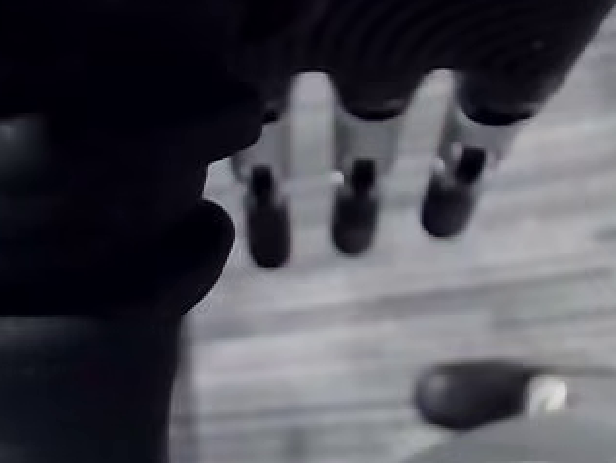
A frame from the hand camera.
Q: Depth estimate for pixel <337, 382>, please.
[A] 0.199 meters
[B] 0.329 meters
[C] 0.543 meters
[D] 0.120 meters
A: [C] 0.543 meters
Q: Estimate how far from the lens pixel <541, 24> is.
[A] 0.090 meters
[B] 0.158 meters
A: [A] 0.090 meters
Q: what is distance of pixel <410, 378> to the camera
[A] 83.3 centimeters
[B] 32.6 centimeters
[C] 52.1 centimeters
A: [C] 52.1 centimeters
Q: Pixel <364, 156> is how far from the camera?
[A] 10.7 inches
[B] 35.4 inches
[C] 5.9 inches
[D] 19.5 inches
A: [C] 5.9 inches
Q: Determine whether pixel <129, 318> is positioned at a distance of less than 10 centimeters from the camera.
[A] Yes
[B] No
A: [A] Yes
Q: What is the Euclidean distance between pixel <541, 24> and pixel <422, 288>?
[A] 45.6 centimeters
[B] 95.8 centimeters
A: [A] 45.6 centimeters
